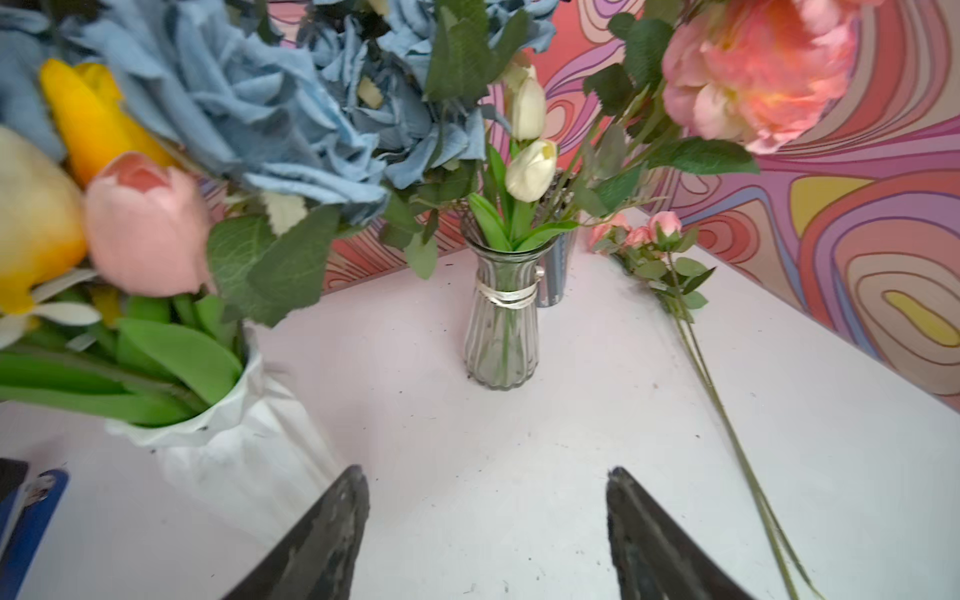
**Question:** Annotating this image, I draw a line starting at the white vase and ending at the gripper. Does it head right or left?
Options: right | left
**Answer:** right

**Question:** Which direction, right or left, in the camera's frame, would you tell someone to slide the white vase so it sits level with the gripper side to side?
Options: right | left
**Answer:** right

